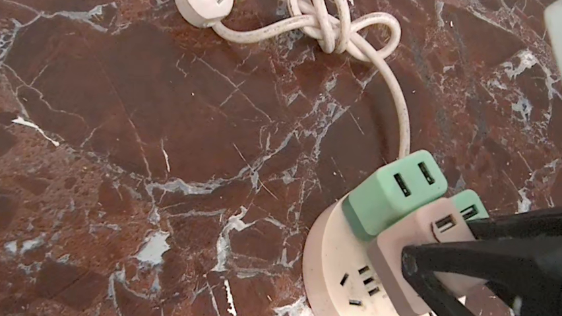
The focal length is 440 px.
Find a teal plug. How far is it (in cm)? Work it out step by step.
Position in the image: (410, 181)
Edges: (347, 221), (437, 166)
Size in the image = sqrt((437 - 347)^2 + (221 - 166)^2) = 105 px
Real size ≈ 5.6 cm
Distance = focal length * real size / size in the image = 440 * 5.6 / 105 = 23.5 cm
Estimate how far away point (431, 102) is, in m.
0.36
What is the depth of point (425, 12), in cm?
39.5
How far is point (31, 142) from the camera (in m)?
0.25
